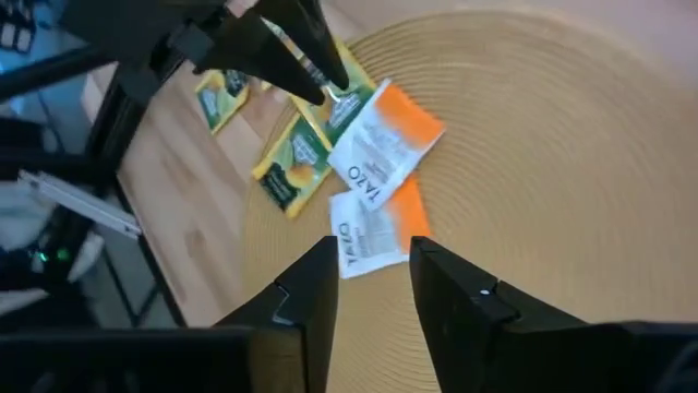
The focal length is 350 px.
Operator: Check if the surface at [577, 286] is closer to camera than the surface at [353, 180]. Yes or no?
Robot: Yes.
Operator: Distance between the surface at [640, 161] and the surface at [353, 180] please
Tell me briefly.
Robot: Measured in 3D, the distance from the surface at [640, 161] to the surface at [353, 180] is 17.7 cm.
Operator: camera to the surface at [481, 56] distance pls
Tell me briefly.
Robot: The range from the camera to the surface at [481, 56] is 23.3 cm.
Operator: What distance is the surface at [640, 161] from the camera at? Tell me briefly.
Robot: The range from the camera to the surface at [640, 161] is 18.7 cm.
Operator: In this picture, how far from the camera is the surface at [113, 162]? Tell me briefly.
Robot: Relative to the camera, the surface at [113, 162] sits at a depth of 50.5 cm.
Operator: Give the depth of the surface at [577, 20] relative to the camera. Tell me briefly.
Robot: The surface at [577, 20] appears at a camera distance of 20.5 cm.
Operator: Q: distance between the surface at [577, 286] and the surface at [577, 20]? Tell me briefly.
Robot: distance from the surface at [577, 286] to the surface at [577, 20] is roughly 15.4 cm
